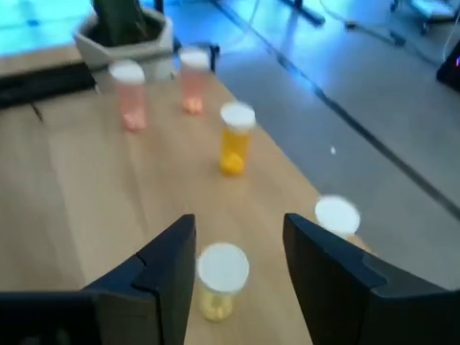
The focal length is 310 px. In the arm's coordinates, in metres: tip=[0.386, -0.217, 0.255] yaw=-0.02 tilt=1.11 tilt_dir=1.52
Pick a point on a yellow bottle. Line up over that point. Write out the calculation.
Yellow bottle: at (218, 278)
Spot straight below the gripper: (229, 289)
Gap right in the image: about -0.005 m
Gap up in the image: about 0.005 m
Image right, in the arm's axes = (cos(yaw), sin(yaw)) = (cos(-0.02), sin(-0.02)) = (1.000, -0.020)
Image up, in the arm's axes = (-sin(yaw), cos(yaw)) = (0.020, 1.000)
Move = gap right * image right + gap up * image up = -0.005 * (1.000, -0.020) + 0.005 * (0.020, 1.000) = (-0.005, 0.005) m
New position = tip + move = (0.386, -0.217) + (-0.005, 0.005) = (0.381, -0.212) m
Distance to move = sqrt((-0.005)^2 + 0.005^2) = 0.007 m
Lined up already (within 0.02 m)? 0.007 < 0.02, so yes
